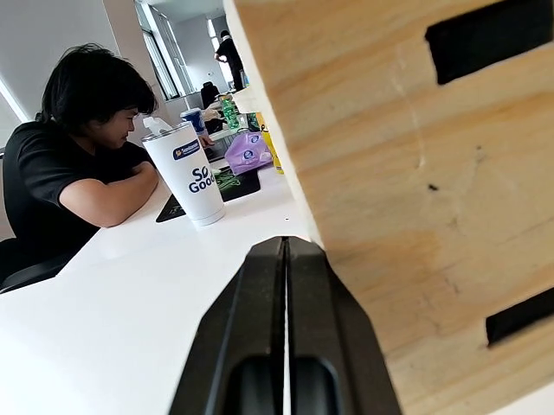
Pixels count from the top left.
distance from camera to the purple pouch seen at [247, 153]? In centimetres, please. Estimated at 66.3 centimetres.
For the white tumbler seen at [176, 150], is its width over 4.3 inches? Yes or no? no
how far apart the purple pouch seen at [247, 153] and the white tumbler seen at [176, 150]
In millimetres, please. It's about 269 millimetres.
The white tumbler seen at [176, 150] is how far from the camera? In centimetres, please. Somewhere near 41.4 centimetres.
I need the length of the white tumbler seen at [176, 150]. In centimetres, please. 16.9 centimetres, roughly.
